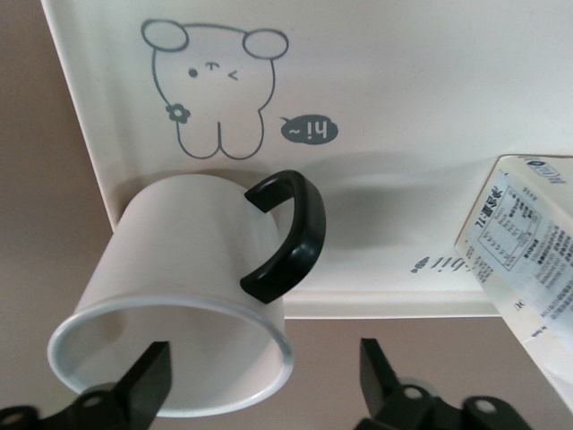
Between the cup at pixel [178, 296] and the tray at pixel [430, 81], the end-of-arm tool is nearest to the cup.
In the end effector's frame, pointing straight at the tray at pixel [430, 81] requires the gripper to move up.
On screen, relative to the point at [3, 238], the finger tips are lower.
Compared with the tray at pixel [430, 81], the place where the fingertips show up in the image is lower.
